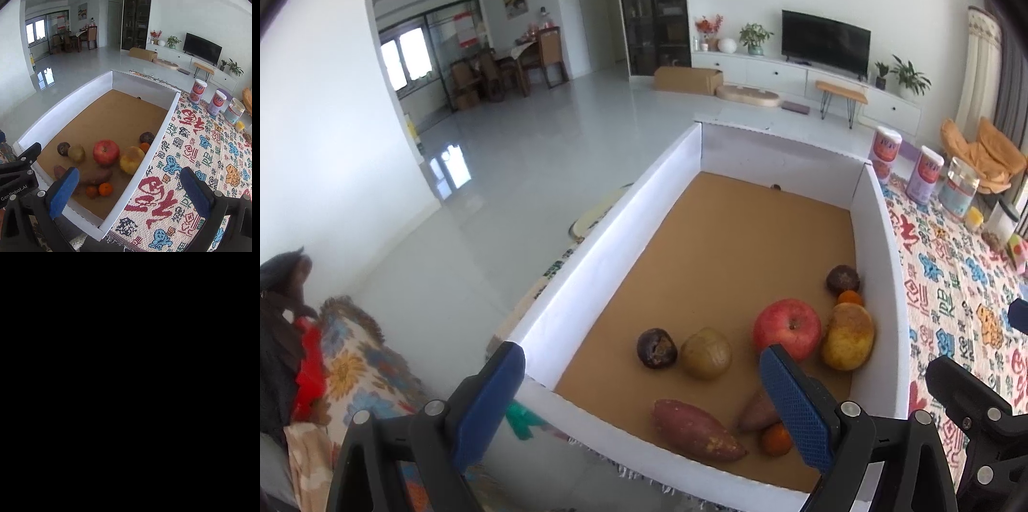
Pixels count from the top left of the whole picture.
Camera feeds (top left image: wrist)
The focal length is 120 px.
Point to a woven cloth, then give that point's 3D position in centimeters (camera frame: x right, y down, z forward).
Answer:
(210, 159), at (29.3, 11.1, 32.7)

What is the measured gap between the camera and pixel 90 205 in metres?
0.23

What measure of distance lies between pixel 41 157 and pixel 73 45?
449.1 centimetres

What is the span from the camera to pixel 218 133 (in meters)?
0.41

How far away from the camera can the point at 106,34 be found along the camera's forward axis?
11.039 feet

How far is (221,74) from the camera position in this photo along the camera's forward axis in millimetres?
1817

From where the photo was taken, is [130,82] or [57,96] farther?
[57,96]

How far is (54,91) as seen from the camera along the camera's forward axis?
1558mm

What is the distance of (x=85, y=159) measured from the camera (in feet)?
1.02

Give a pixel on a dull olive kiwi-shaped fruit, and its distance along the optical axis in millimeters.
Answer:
[76, 153], 284 millimeters

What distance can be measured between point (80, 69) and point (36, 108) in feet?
4.09

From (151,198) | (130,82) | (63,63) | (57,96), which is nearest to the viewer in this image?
(151,198)

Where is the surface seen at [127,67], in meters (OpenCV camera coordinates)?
(0.019, -1.139, 2.146)

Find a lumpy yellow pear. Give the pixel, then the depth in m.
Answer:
(132,160), 0.257 m

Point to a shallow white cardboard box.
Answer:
(147,160)

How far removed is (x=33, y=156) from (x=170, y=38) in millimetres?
3188

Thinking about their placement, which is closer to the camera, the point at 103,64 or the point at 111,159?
the point at 111,159

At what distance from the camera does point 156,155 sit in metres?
0.34

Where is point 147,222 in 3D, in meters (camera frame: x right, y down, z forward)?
(0.049, 0.225, 0.210)

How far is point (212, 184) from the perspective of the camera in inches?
10.41

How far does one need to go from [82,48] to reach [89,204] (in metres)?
4.70

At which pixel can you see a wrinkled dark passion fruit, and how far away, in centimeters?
(63, 148), 30.0 centimeters
